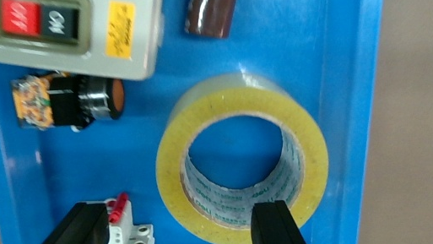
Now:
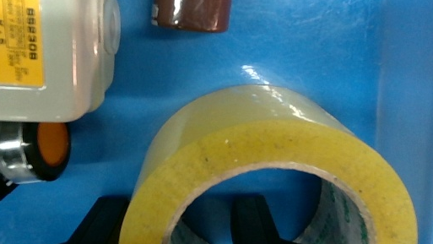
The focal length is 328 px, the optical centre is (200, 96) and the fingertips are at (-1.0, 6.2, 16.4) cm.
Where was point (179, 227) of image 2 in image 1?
[189, 157]
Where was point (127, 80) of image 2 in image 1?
[164, 64]
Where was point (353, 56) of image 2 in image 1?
[305, 60]
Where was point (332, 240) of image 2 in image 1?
[285, 174]
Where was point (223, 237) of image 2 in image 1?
[215, 175]
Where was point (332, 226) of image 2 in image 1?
[286, 167]
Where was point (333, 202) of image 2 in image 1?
[288, 150]
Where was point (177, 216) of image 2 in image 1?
[192, 139]
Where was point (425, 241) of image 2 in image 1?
[341, 180]
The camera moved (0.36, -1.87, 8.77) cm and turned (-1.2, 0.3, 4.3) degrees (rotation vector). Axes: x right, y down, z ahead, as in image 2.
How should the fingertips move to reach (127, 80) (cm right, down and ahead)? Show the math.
In image 1: (164, 64)
Lens distortion: small
Corrected for the turn = (164, 64) rotated by (1.2, -0.3, -4.3) degrees = (160, 60)
Disparity in x = 160 - 127 = 33 px
Pixels from centre = 160 - 200 = -40 px
Depth = (focal length * move right - pixels from centre * move ahead) / disparity = (328 * 0.36 - (-40) * 8.77) / 33 = (118.08 - (-350.8)) / 33 = 468.88 / 33 = 14.2 cm
Right of the camera = (x - centre x) * depth / focal length = (127 - 200) * 14.2 / 328 = -3.2 cm
Down from the camera = (y - centre y) * depth / focal length = (80 - 96) * 14.2 / 328 = -0.7 cm
Offset = (right, down, depth) - fingertips = (-3.2, -0.7, 14.2) - (-1.0, 6.2, 16.4) = (-2.2, -6.9, -2.2) cm
Would closing now pinch that exact spot? no
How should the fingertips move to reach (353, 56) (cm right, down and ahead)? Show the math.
In image 1: (305, 60)
Lens distortion: small
Corrected for the turn = (305, 60) rotated by (1.2, -0.3, -4.3) degrees = (300, 45)
Disparity in x = 300 - 353 = -53 px
Pixels from centre = 300 - 200 = 100 px
Depth = (focal length * move right - pixels from centre * move ahead) / disparity = (328 * 0.36 - 100 * 8.77) / (-53) = (118.08 - 877) / (-53) = -758.92 / (-53) = 14.3 cm
Right of the camera = (x - centre x) * depth / focal length = (353 - 200) * 14.3 / 328 = 6.7 cm
Down from the camera = (y - centre y) * depth / focal length = (56 - 96) * 14.3 / 328 = -1.7 cm
Offset = (right, down, depth) - fingertips = (6.7, -1.7, 14.3) - (-1.0, 6.2, 16.4) = (7.7, -7.9, -2.1) cm
Would closing now pinch that exact spot? no
